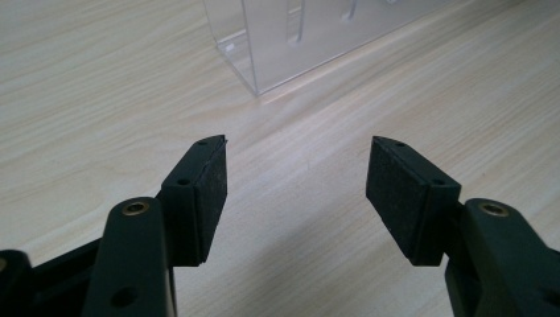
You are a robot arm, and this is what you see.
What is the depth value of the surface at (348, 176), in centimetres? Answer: About 15.6 centimetres from the camera.
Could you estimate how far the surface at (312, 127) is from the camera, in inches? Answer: Depth: 6.9 inches.
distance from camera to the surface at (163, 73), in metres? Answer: 0.205 metres from the camera.
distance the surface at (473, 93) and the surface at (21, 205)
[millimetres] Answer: Just about 274 millimetres.
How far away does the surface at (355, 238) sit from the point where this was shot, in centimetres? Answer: About 13.8 centimetres.
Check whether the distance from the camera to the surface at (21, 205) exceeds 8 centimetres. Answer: Yes
